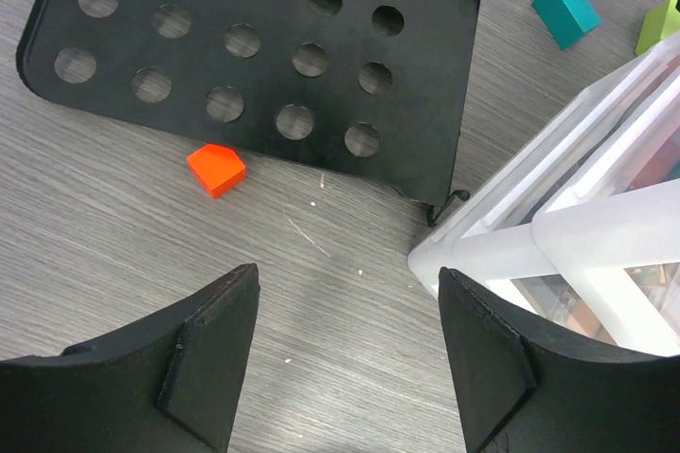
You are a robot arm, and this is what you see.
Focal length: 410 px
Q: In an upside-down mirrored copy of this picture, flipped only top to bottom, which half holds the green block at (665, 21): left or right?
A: right
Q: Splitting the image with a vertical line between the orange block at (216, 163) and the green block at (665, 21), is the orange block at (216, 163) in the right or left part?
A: left
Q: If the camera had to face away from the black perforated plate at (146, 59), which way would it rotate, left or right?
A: right
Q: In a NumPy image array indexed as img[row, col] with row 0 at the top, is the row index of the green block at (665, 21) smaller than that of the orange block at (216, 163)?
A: yes
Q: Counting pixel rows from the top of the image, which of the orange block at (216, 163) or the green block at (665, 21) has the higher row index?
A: the orange block
